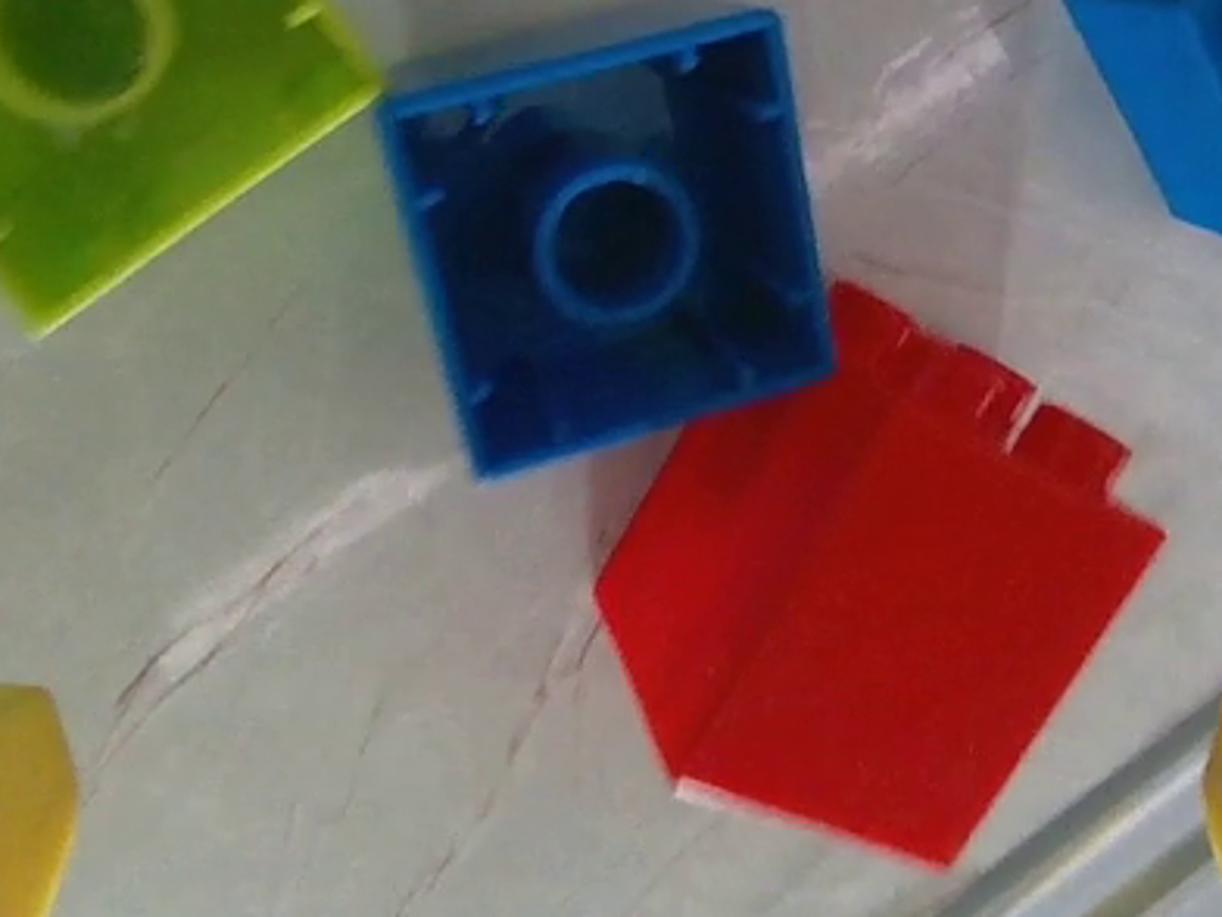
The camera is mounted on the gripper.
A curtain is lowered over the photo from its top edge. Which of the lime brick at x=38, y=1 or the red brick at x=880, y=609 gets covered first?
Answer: the lime brick
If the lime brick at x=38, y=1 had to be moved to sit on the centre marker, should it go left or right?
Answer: right
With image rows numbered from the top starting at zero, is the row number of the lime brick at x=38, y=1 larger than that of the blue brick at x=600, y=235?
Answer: no
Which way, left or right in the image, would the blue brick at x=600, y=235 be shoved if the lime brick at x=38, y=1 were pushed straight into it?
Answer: right
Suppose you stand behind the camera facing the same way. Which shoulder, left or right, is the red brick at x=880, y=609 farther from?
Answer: left
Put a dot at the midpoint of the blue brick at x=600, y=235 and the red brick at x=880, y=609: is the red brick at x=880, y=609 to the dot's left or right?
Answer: right
